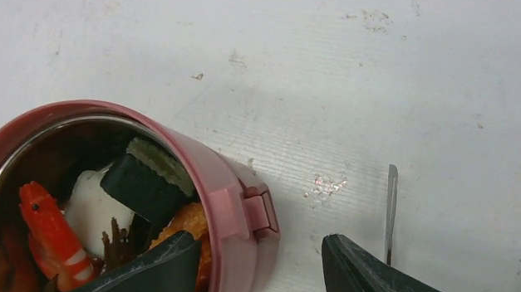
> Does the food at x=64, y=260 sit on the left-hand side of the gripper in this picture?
yep
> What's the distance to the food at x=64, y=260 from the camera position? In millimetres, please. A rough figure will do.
187 millimetres
